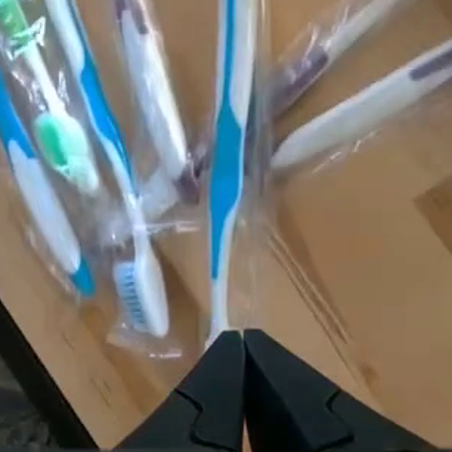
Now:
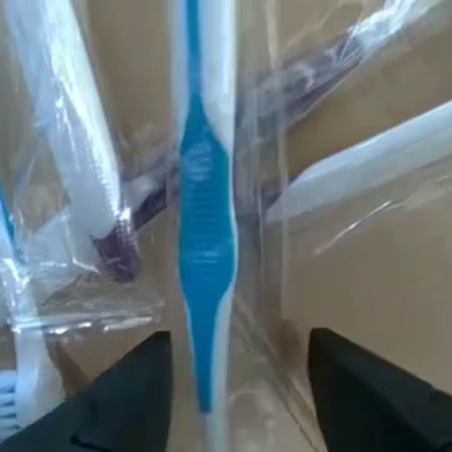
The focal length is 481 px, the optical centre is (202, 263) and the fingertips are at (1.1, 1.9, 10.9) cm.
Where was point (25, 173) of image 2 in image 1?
[139, 147]
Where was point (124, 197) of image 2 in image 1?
[189, 157]
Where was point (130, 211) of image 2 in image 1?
[193, 165]
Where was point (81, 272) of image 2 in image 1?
[167, 199]
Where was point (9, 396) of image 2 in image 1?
[130, 273]
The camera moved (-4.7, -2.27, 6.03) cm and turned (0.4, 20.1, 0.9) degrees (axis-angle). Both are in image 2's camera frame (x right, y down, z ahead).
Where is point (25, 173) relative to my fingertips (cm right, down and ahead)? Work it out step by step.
Match in image 1: (139, 147)
Lens distortion: small
Corrected for the turn = (139, 147) rotated by (-0.4, -20.1, -0.9) degrees = (-51, 140)
Parallax in x = -51 - 25 = -76 px
Pixels from centre = -51 - 202 = -253 px
Depth = (focal length × move right - pixels from centre × move ahead) / parallax = (481 × (-4.7) - (-253) × 6.03) / (-76) = (-2260.7 - (-1525.59)) / (-76) = -735.11 / (-76) = 9.7 cm
Right of the camera = (x - centre x) × depth / focal length = (25 - 202) × 9.7 / 481 = -3.6 cm
Down from the camera = (y - centre y) × depth / focal length = (173 - 263) × 9.7 / 481 = -1.8 cm
From the fingertips = (right, down, depth) - fingertips = (-3.6, -1.8, 9.7) - (1.1, 1.9, 10.9) = (-4.7, -3.7, -1.2) cm
Between the fingers? no
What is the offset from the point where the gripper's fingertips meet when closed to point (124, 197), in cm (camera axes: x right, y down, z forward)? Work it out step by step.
Match in image 1: (189, 157)
Lens distortion: small
Corrected for the turn = (189, 157) rotated by (-0.4, -20.1, -0.9) degrees = (9, 154)
Parallax in x = 9 - 124 = -115 px
Pixels from centre = 9 - 202 = -193 px
Depth = (focal length × move right - pixels from centre × move ahead) / parallax = (481 × (-4.7) - (-193) × 6.03) / (-115) = (-2260.7 - (-1163.79)) / (-115) = -1096.91 / (-115) = 9.5 cm
Right of the camera = (x - centre x) × depth / focal length = (124 - 202) × 9.5 / 481 = -1.5 cm
Down from the camera = (y - centre y) × depth / focal length = (197 - 263) × 9.5 / 481 = -1.3 cm
From the fingertips = (right, down, depth) - fingertips = (-1.5, -1.3, 9.5) - (1.1, 1.9, 10.9) = (-2.6, -3.2, -1.4) cm
Between the fingers? no
